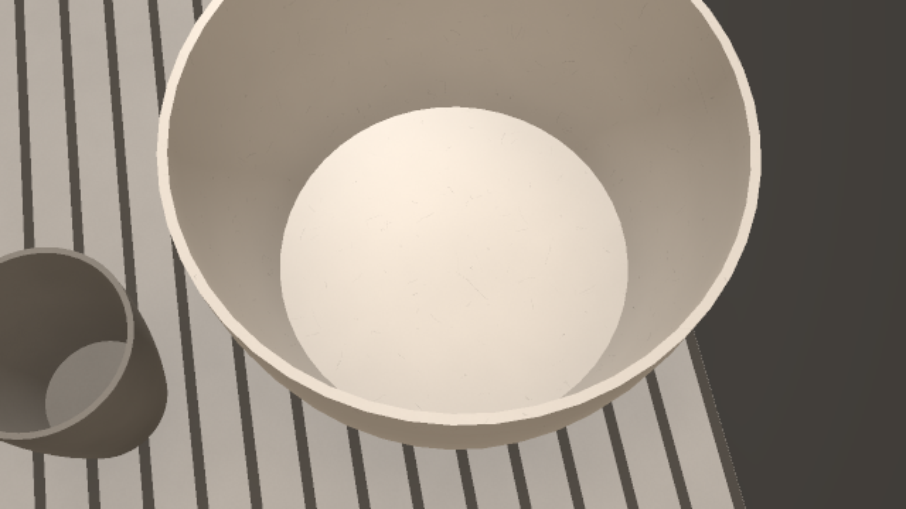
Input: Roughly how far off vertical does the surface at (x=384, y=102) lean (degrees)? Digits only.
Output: 19
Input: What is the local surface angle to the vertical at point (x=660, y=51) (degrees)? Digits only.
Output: 5
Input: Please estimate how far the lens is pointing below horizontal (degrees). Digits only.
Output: 68
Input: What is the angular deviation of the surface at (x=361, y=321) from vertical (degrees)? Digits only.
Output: 90
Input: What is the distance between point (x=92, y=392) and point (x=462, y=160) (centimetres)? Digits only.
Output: 15.4
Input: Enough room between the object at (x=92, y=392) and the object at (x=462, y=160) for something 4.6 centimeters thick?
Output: no
